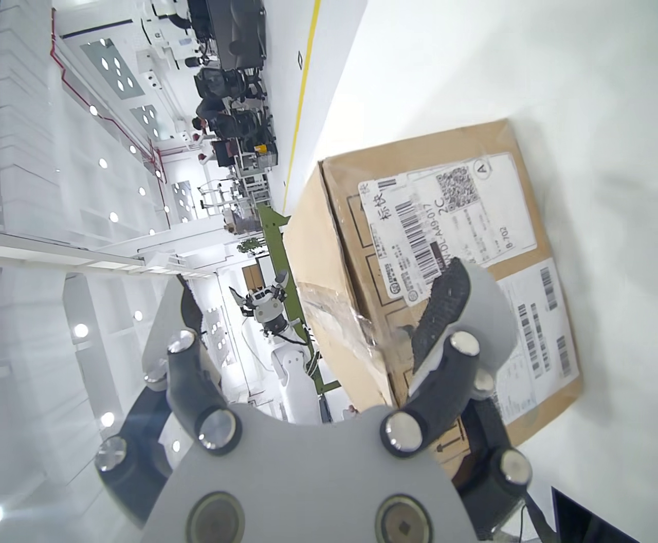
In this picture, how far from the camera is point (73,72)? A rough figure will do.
I'd say 160 in.
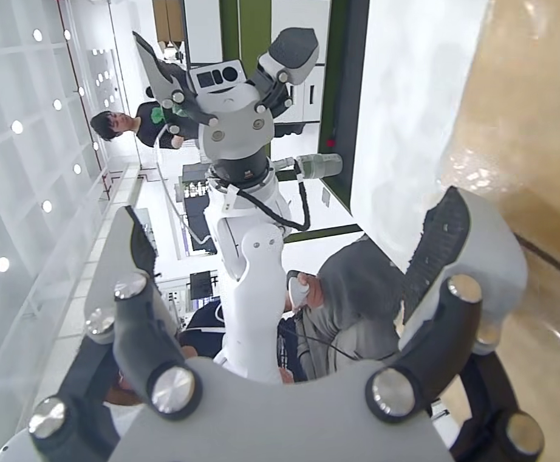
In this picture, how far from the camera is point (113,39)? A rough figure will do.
I'd say 204 in.
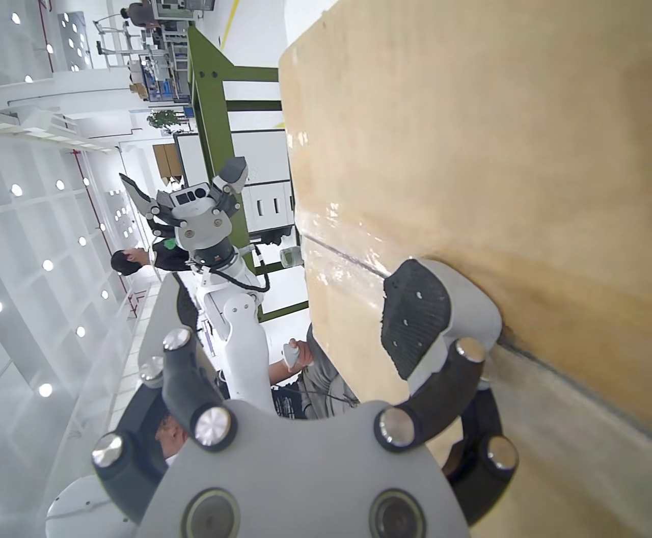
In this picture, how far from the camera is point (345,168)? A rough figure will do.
I'd say 5 in.
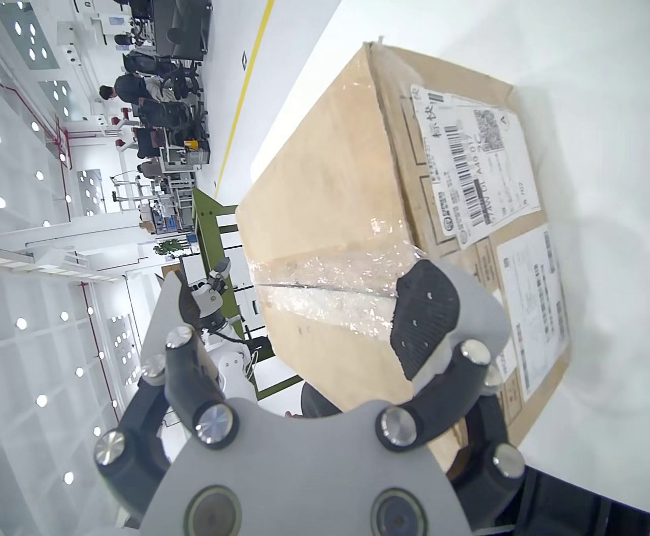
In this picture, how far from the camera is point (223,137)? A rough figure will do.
I'd say 133 in.
